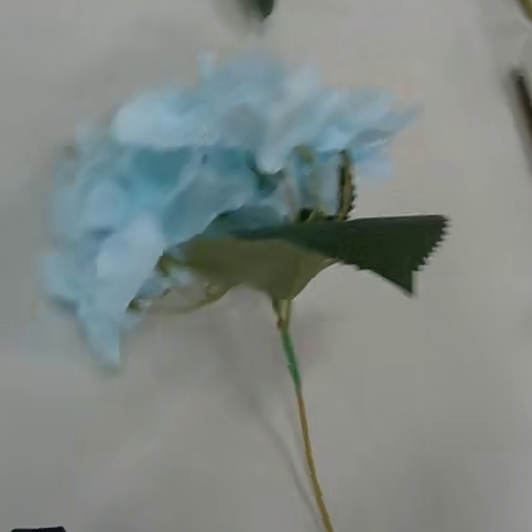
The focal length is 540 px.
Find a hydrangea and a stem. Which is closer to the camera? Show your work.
Hydrangea: pixel (244, 142), depth: about 18.8 cm
Stem: pixel (282, 312), depth: about 27.3 cm
Compare the depths: 18.8 < 27.3
Closer: hydrangea
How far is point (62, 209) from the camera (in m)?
0.21
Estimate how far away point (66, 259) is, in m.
0.20
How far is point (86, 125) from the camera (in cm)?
22.3
